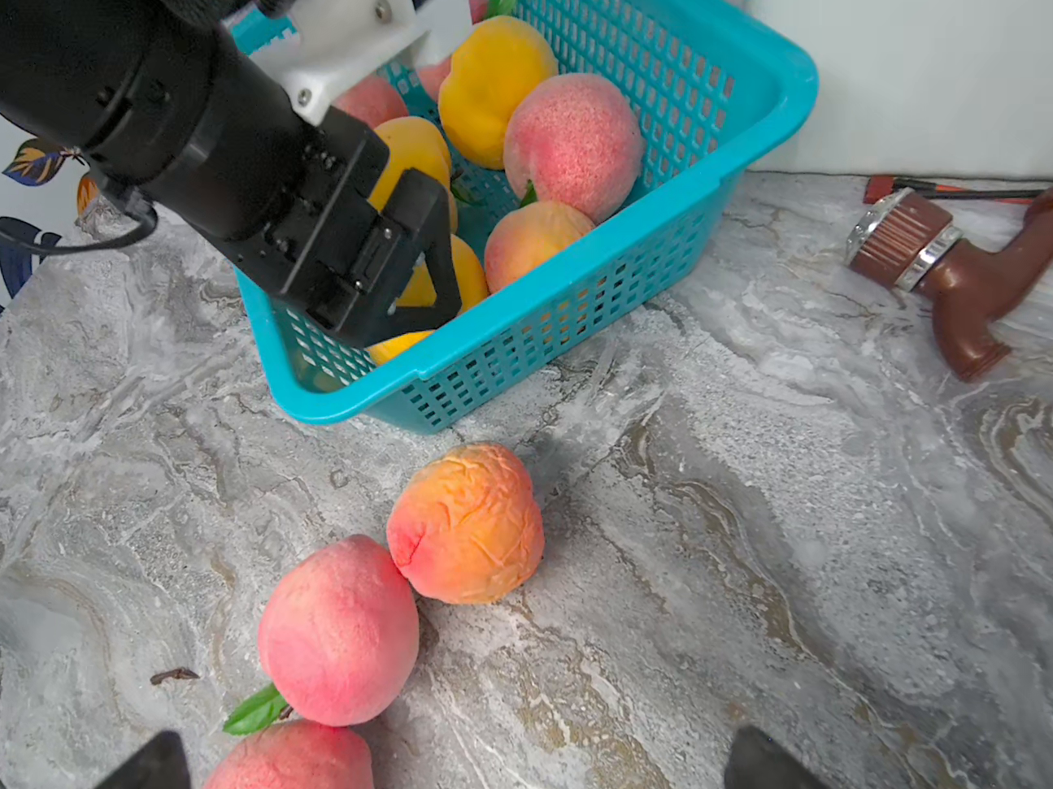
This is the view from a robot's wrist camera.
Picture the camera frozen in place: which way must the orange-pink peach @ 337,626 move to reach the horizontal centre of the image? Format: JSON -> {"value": "right"}
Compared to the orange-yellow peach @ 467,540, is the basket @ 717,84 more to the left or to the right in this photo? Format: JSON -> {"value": "right"}
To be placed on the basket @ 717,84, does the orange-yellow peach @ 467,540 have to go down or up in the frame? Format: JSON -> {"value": "up"}
